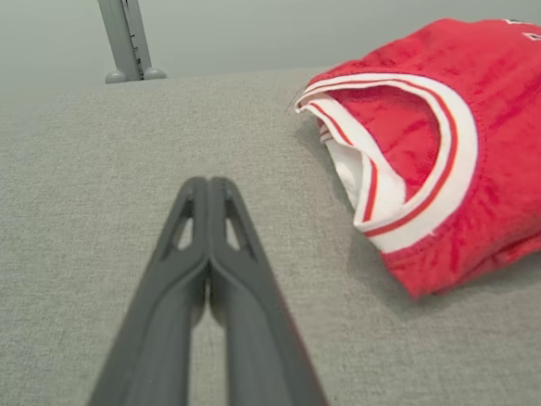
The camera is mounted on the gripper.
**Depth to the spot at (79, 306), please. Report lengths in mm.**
Depth: 242 mm.

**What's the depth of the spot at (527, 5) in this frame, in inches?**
Maybe 27.8 in.

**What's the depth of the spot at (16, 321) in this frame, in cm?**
Maybe 23.6 cm.

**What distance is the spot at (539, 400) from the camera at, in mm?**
The spot at (539, 400) sits about 211 mm away.

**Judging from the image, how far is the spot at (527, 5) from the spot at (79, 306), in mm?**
Around 763 mm, point to point.

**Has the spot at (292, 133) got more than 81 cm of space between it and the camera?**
nope

